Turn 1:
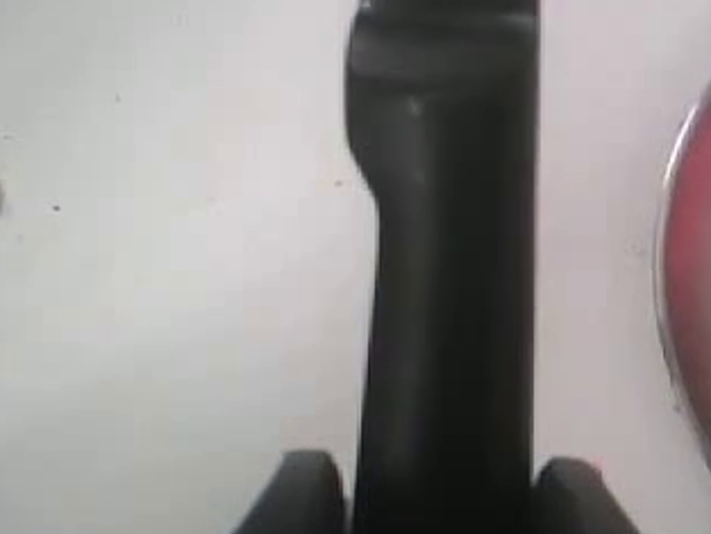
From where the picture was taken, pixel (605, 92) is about 42.5 cm away.
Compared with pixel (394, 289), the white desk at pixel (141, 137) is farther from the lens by 32.9 cm.
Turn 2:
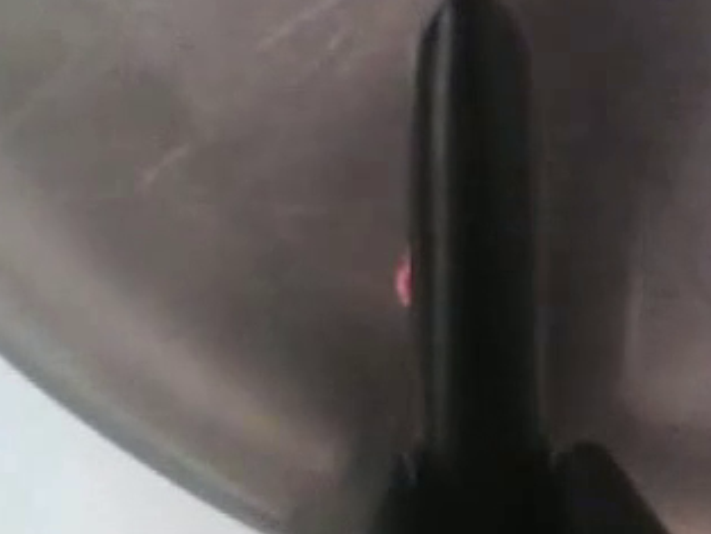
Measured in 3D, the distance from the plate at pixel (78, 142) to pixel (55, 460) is 5.4 cm.
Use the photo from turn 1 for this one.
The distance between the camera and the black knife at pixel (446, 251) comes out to 11.1 cm.
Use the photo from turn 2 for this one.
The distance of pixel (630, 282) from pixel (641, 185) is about 1.1 cm.
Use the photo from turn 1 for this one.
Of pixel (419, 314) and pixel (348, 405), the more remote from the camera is pixel (348, 405).
